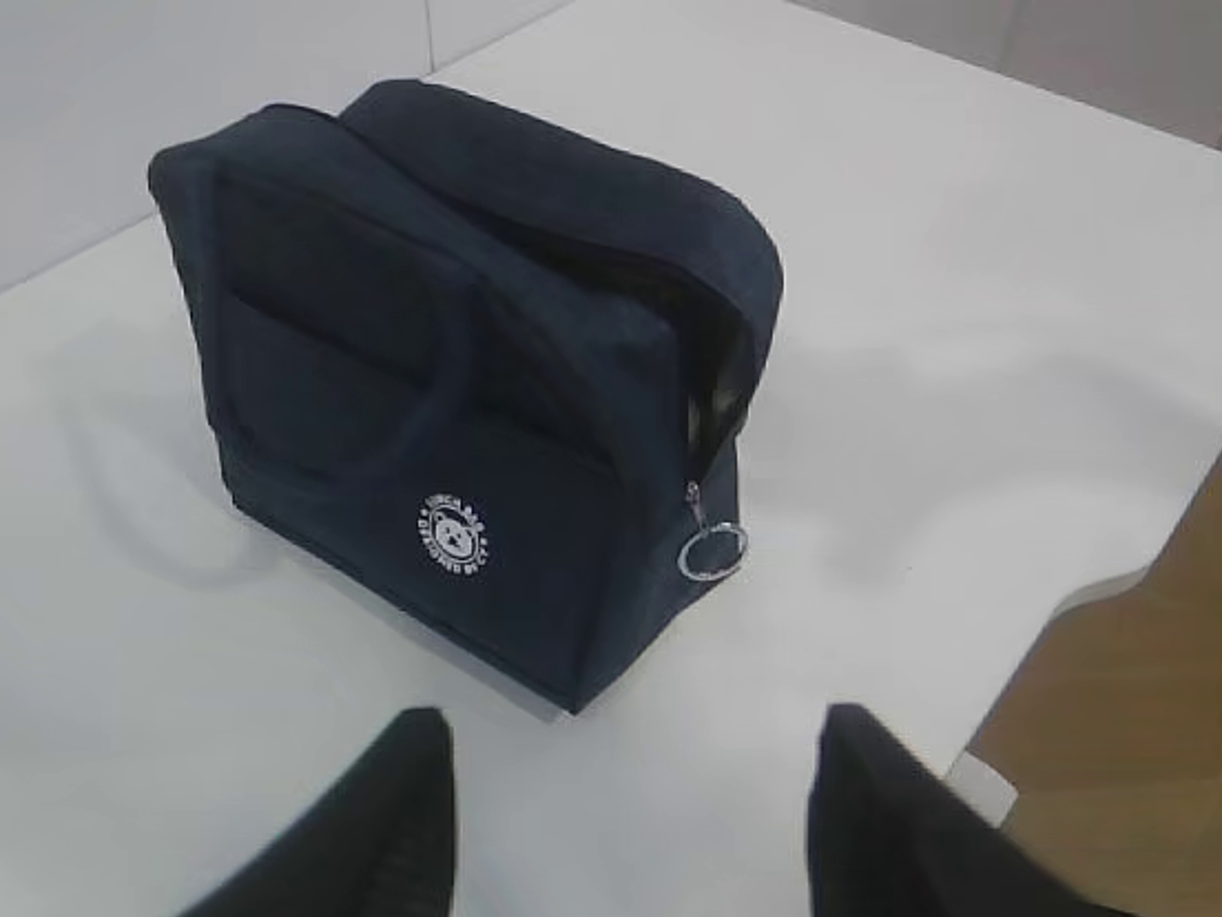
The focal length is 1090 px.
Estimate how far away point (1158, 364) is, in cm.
61.3
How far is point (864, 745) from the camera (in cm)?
10.6
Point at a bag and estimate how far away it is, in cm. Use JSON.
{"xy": [485, 326], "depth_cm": 35.6}
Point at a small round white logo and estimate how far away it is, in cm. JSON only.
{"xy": [450, 530], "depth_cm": 42.8}
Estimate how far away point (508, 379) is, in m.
0.367
